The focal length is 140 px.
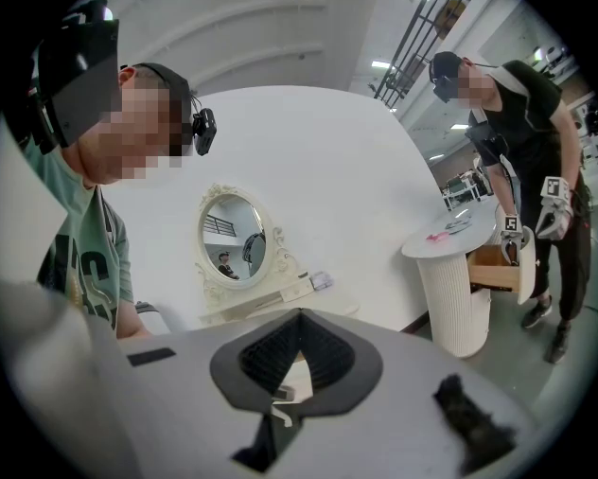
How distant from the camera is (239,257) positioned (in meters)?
0.887

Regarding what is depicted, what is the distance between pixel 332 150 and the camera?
0.912 metres

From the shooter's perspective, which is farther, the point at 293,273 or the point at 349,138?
the point at 349,138

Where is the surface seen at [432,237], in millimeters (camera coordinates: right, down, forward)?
(701, -13, 581)

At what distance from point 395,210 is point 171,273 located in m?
1.695

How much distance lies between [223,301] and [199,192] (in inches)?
30.33

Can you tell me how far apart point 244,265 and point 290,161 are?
760mm

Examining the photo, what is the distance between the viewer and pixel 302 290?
0.717m

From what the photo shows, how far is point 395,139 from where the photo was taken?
3.108 feet

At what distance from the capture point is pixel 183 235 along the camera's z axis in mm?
851

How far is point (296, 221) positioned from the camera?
872mm

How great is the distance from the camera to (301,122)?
0.925 meters

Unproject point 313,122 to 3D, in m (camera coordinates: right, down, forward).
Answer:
(0.112, -0.915, 0.928)

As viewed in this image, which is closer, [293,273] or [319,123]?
[293,273]

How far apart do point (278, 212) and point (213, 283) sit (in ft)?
2.085

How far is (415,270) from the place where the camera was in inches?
34.75

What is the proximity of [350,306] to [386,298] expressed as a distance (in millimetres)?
639

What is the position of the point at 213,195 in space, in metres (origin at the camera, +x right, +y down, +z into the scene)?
(-0.575, -0.295, 0.854)

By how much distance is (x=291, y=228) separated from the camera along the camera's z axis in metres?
0.868

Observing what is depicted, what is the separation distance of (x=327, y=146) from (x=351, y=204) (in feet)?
1.540
